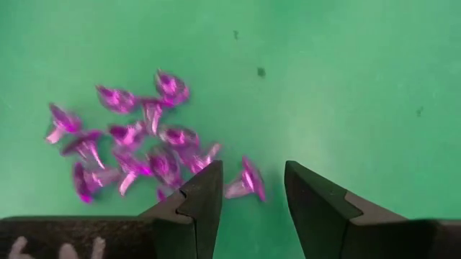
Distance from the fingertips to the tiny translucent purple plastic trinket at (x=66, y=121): 12 cm.
